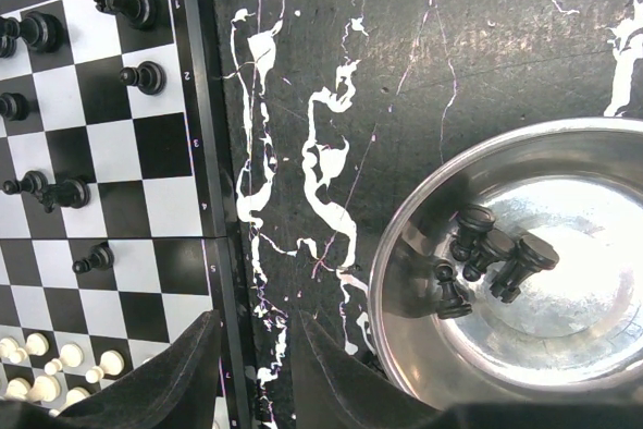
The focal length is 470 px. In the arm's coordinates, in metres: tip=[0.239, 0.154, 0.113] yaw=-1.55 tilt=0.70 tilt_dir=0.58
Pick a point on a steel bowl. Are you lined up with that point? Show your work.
Steel bowl: at (603, 184)
Going straight down, the gripper lands at: (339, 249)
Error right in the picture ≈ 0.105 m
Error up in the picture ≈ 0.039 m
Picture right, in the arm's axes = (cos(yaw), sin(yaw)) = (cos(-1.55), sin(-1.55)) = (0.021, -1.000)
Picture up, in the arm's axes = (-sin(yaw), cos(yaw)) = (1.000, 0.021)
Move = error right * picture right + error up * picture up = 0.105 * (0.021, -1.000) + 0.039 * (1.000, 0.021) = (0.041, -0.104) m
Goal = tip + move = (0.239, 0.154) + (0.041, -0.104) = (0.280, 0.050) m
Length of the move = sqrt(0.041^2 + (-0.104)^2) = 0.112 m
Lined up (within 0.02 m)? 0.112 >= 0.02, so no
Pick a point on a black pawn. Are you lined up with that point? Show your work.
Black pawn: at (535, 258)
Going straight down, the gripper lands at: (339, 249)
Error right in the picture ≈ 0.084 m
Error up in the picture ≈ 0.009 m
Picture right, in the arm's axes = (cos(yaw), sin(yaw)) = (cos(-1.55), sin(-1.55)) = (0.021, -1.000)
Picture up, in the arm's axes = (-sin(yaw), cos(yaw)) = (1.000, 0.021)
Move = error right * picture right + error up * picture up = 0.084 * (0.021, -1.000) + 0.009 * (1.000, 0.021) = (0.011, -0.084) m
Goal = tip + move = (0.239, 0.154) + (0.011, -0.084) = (0.250, 0.070) m
Length of the move = sqrt(0.011^2 + (-0.084)^2) = 0.085 m
Lined up (within 0.02 m)? 0.085 >= 0.02, so no
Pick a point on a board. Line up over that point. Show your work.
Board: at (125, 141)
Going straight down, the gripper lands at: (339, 249)
Error right in the picture ≈ -0.114 m
Error up in the picture ≈ 0.052 m
Picture right, in the arm's axes = (cos(yaw), sin(yaw)) = (cos(-1.55), sin(-1.55)) = (0.021, -1.000)
Picture up, in the arm's axes = (-sin(yaw), cos(yaw)) = (1.000, 0.021)
Move = error right * picture right + error up * picture up = -0.114 * (0.021, -1.000) + 0.052 * (1.000, 0.021) = (0.050, 0.115) m
Goal = tip + move = (0.239, 0.154) + (0.050, 0.115) = (0.289, 0.269) m
Length of the move = sqrt(0.050^2 + 0.115^2) = 0.125 m
Lined up before moving (within 0.02 m)? 0.125 >= 0.02, so no
